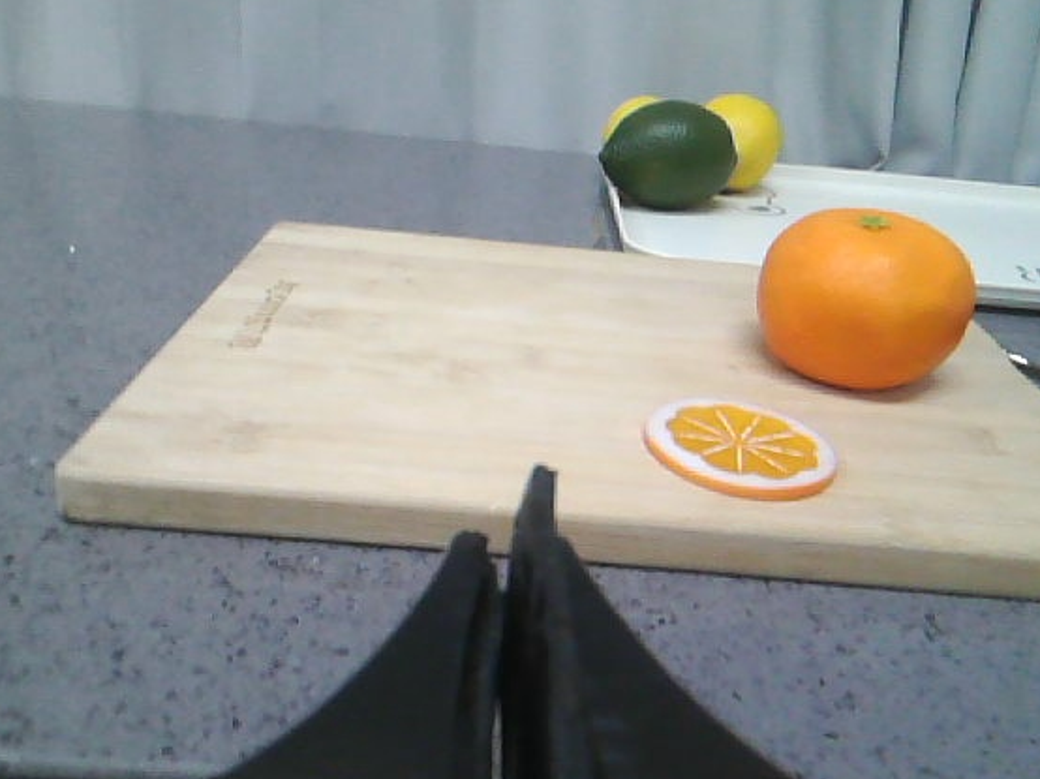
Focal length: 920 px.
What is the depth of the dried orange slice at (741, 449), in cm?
27.0
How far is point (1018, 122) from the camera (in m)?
0.76
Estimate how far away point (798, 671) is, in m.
0.23
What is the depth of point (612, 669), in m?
0.08
